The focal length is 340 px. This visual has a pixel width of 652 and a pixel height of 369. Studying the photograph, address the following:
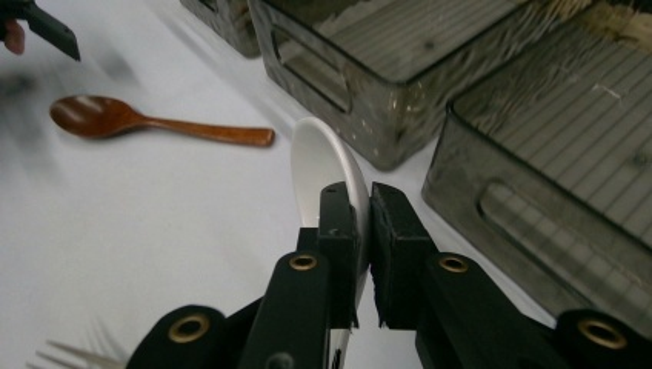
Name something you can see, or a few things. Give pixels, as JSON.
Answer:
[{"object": "white spoon", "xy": [320, 165]}]

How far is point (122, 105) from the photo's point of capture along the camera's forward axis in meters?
0.27

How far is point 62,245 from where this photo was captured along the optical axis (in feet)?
0.71

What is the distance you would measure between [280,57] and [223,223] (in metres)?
0.13

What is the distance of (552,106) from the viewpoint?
0.24 meters

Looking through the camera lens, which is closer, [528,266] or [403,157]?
[528,266]

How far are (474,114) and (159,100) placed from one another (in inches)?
9.88

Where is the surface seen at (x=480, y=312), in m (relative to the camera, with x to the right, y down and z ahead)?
(0.025, 0.021, 0.054)

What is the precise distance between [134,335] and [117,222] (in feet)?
0.26

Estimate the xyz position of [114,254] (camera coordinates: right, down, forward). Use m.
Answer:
(-0.134, 0.044, 0.210)

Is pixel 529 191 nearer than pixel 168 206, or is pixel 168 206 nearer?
pixel 529 191

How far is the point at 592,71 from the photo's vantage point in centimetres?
26.1

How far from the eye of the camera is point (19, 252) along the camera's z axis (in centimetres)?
21.7

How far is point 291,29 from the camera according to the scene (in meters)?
0.21

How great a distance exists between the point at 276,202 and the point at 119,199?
113mm

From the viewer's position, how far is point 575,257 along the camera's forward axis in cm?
18.4

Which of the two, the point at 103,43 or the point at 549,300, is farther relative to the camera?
the point at 103,43

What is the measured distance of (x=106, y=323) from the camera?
0.19 m
